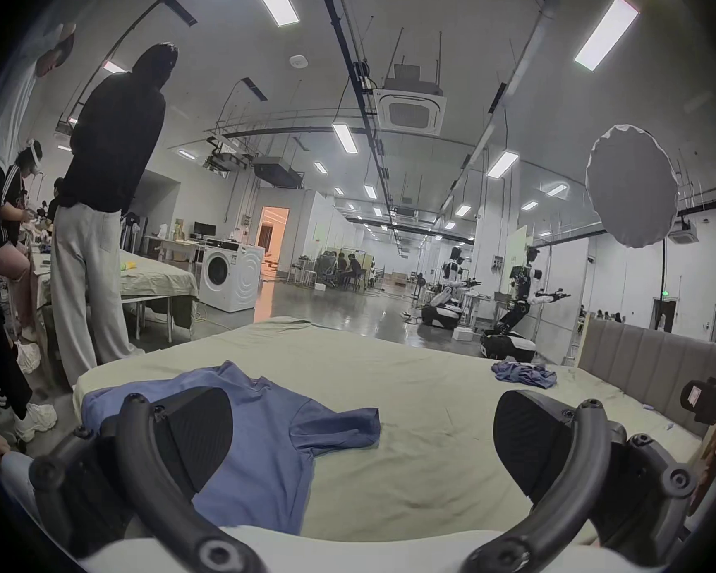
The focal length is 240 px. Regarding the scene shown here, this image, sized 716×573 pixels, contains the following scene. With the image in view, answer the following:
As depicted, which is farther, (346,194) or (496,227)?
(346,194)

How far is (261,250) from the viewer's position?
298.5 cm

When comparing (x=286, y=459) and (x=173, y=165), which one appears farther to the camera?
(x=173, y=165)

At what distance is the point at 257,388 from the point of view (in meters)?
0.53

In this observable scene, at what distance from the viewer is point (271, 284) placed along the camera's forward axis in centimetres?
587.3

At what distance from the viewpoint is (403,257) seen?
8120mm

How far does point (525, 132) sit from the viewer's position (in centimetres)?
426.8

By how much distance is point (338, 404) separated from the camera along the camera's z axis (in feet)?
1.89

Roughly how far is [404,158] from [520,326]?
22.295 feet

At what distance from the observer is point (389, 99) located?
268.3 centimetres

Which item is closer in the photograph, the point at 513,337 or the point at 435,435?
the point at 435,435

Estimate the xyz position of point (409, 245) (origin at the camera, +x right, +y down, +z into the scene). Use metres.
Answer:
(1.818, -1.465, 8.120)

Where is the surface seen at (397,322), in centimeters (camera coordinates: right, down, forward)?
(72.6, 66.4, 429.4)

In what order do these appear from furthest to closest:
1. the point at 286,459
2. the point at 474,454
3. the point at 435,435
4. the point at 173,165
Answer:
the point at 173,165
the point at 435,435
the point at 474,454
the point at 286,459

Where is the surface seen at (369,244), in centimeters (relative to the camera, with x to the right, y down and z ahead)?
(41.6, -152.6, 840.0)

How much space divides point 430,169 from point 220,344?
8.83 meters

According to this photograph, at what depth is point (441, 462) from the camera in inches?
14.95

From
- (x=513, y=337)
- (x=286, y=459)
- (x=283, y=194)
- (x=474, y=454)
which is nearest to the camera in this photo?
(x=286, y=459)

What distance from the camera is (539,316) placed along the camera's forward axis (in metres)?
3.10

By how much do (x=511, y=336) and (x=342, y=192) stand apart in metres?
7.76

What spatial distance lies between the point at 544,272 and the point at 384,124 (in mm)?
3704

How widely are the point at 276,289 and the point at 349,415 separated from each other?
5074 mm

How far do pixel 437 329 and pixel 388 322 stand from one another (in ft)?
3.12
